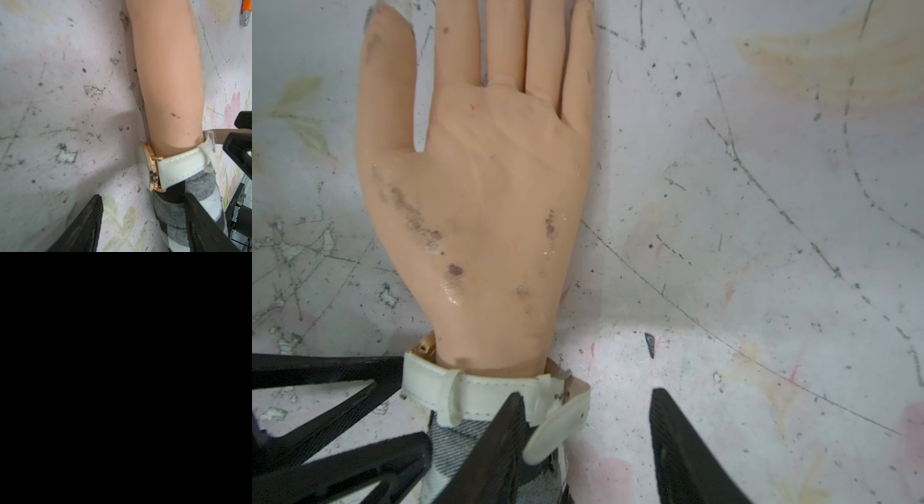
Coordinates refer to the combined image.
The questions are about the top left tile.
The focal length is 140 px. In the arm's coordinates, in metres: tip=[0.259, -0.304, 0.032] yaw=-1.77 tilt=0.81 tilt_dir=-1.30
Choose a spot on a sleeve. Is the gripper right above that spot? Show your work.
Sleeve: pixel (171, 209)
Going straight down, the gripper lands at: (124, 189)
Gap right in the image ≈ 0.018 m
Gap up in the image ≈ -0.008 m
Image right, in the arm's axes = (cos(yaw), sin(yaw)) = (cos(-1.77), sin(-1.77)) = (-0.198, -0.980)
Image up, in the arm's axes = (-sin(yaw), cos(yaw)) = (0.980, -0.198)
Move = gap right * image right + gap up * image up = 0.018 * (-0.198, -0.980) + (-0.008) * (0.980, -0.198) = (-0.011, -0.016) m
New position = tip + move = (0.259, -0.304) + (-0.011, -0.016) = (0.248, -0.320) m
Distance to move = sqrt((-0.011)^2 + (-0.016)^2) = 0.019 m
Lined up (within 0.02 m)? 0.019 < 0.02, so yes
